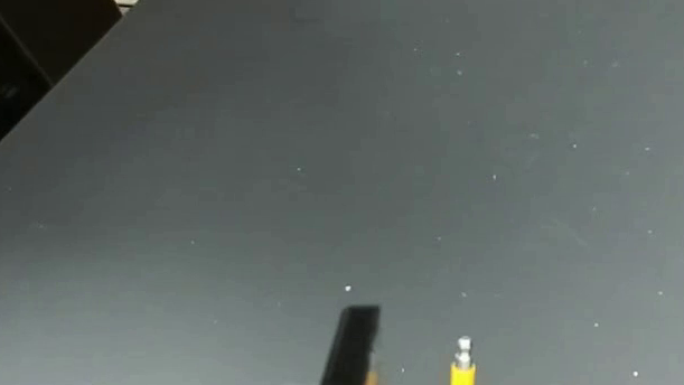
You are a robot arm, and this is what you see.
Where along the depth axis is point (x=600, y=30), counting from the camera? Tell me briefly.
The camera is 0.475 m from point (x=600, y=30).
What depth does the camera see point (x=20, y=345) at? Tell me briefly.
That's 0.427 m.
Which is at a greater distance from the camera, point (x=244, y=9) or point (x=451, y=296)? Tell me briefly.
Farther: point (x=244, y=9)
distance from camera to point (x=156, y=172)? Tell me briefly.
Close to 0.462 m.
